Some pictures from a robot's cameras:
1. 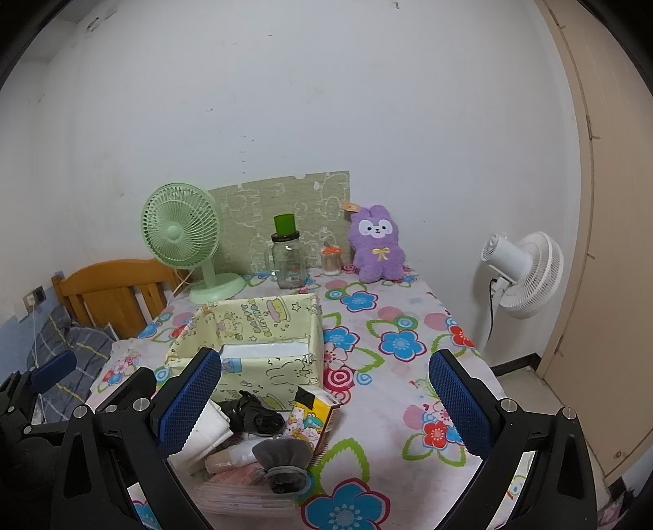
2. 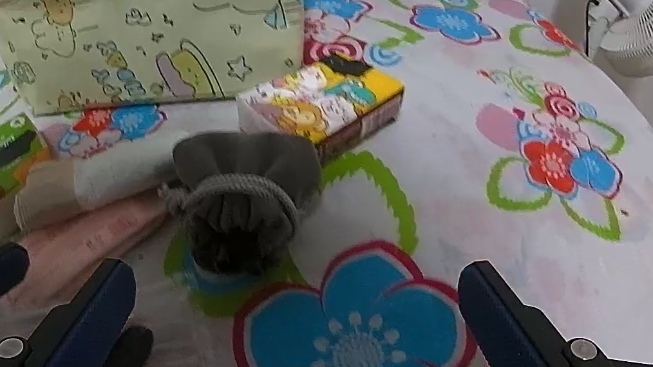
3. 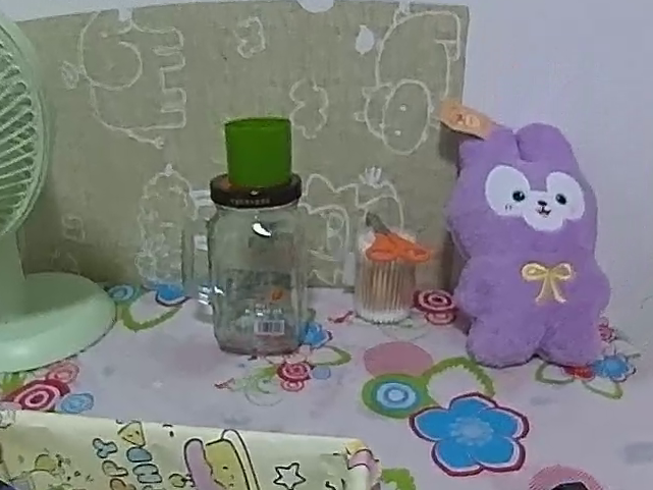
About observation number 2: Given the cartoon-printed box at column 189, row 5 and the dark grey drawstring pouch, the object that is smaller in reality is the dark grey drawstring pouch.
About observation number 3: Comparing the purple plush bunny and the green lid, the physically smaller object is the green lid.
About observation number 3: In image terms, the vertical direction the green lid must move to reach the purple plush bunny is down.
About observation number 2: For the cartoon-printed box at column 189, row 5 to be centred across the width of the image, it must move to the right.
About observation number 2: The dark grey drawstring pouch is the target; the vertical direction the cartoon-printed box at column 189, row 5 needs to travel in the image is down.
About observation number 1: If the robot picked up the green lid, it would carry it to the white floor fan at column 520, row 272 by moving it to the right in the frame.
